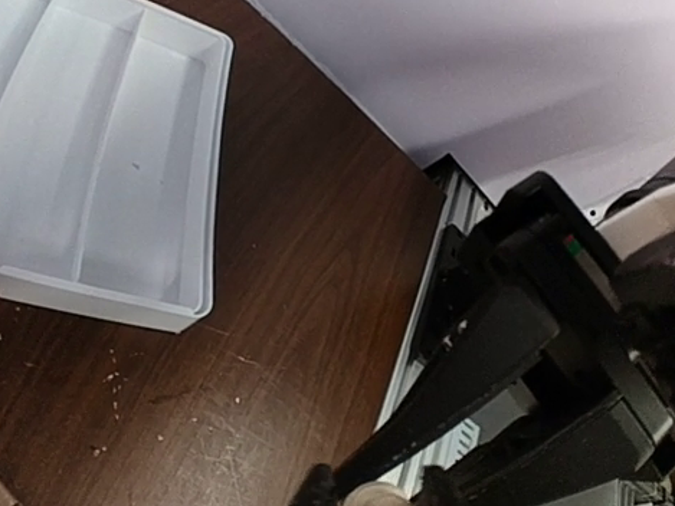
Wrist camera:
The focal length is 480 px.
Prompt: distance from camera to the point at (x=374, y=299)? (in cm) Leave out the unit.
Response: 46

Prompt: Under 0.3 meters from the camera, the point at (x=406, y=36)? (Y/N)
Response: N

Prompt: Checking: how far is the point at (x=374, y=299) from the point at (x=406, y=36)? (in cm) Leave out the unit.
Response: 33

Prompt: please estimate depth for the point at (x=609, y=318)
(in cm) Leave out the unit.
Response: 11

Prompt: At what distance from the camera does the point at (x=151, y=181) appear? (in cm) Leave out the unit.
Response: 35

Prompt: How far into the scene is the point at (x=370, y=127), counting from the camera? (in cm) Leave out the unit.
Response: 57

